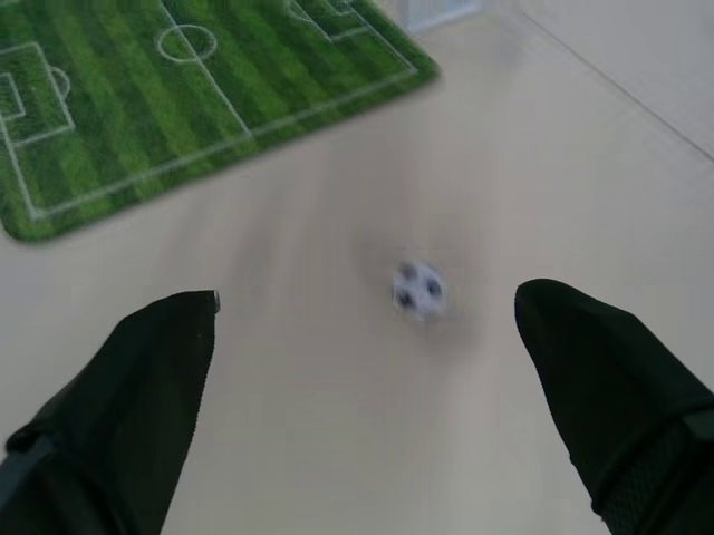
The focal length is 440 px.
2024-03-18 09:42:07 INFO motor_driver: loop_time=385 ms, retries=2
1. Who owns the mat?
The photo can't tell me who owns it.
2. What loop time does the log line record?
The log line records a loop time of 385 ms.
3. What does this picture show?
A small black-and-white ball sits on a pale surface between two dark gripper fingers, with a green mat printed like a soccer field at the upper left.
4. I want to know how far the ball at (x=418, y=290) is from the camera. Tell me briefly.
Estimated at 189mm.
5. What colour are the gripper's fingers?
Black or very dark
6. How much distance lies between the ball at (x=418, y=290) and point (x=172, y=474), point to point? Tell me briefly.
131mm or so.
